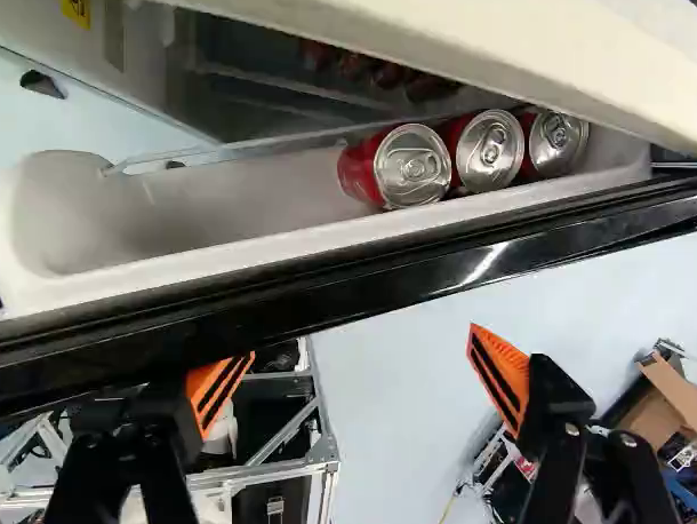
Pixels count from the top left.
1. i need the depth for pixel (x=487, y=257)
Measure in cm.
Pixel (x=487, y=257) sits about 15 cm away.
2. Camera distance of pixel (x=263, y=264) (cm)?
The camera is 13 cm from pixel (x=263, y=264).
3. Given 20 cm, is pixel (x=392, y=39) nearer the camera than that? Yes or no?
Yes.
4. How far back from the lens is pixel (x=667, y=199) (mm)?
Close to 180 mm.
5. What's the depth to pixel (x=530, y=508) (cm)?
Roughly 8 cm from the viewpoint.
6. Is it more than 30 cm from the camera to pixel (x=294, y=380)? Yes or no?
Yes.
